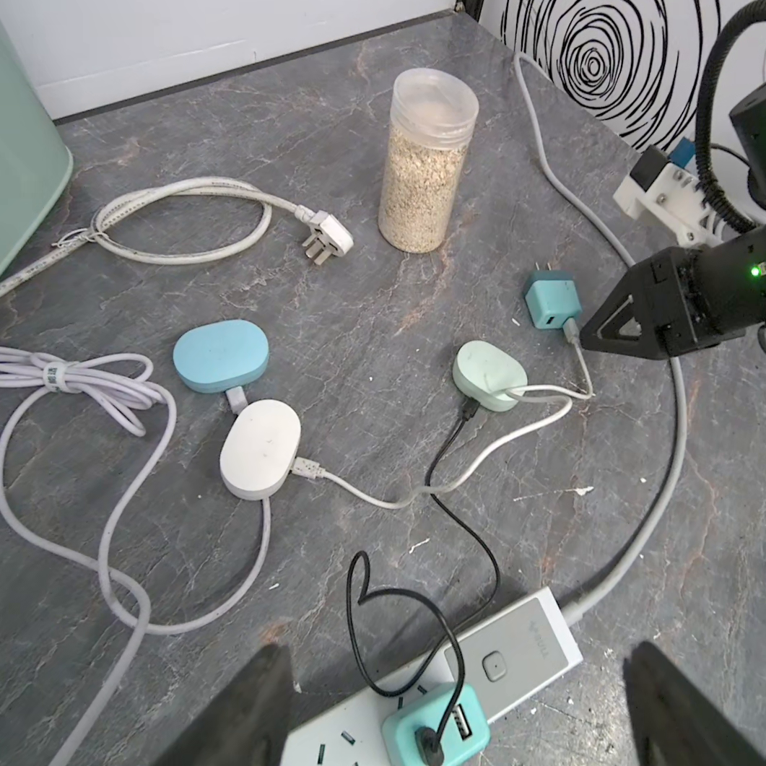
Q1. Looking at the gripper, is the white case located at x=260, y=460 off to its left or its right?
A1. Left, that's it.

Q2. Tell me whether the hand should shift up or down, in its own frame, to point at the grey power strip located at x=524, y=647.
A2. The gripper should go down.

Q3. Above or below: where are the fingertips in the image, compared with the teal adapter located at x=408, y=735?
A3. In the image, the fingertips are above the teal adapter located at x=408, y=735.

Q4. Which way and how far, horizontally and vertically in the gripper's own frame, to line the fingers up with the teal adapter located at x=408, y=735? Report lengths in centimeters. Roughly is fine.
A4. Move 2 centimeters to the left and 14 centimeters down.

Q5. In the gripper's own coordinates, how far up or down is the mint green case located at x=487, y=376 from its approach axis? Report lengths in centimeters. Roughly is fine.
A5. It's 8 centimeters down in the gripper's frame.

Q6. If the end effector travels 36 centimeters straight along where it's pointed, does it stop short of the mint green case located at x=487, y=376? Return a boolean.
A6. False

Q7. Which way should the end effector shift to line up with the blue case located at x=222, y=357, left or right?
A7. Should be left.

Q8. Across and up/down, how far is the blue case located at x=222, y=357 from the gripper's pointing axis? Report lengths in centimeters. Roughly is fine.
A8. To center the blue case located at x=222, y=357 on the tool axis, the gripper moves 16 centimeters to the left and 5 centimeters down.

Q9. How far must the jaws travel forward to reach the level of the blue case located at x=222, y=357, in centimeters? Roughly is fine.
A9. Still 24 centimeters.

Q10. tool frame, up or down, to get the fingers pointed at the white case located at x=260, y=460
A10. To aim directly at the white case located at x=260, y=460, the end effector must shift, in its own frame, down.

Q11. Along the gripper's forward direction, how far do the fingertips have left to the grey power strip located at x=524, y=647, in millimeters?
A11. Roughly 123 millimeters.

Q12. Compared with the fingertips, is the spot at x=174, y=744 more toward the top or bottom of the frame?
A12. The spot at x=174, y=744 is closer to the bottom edge than the fingertips.

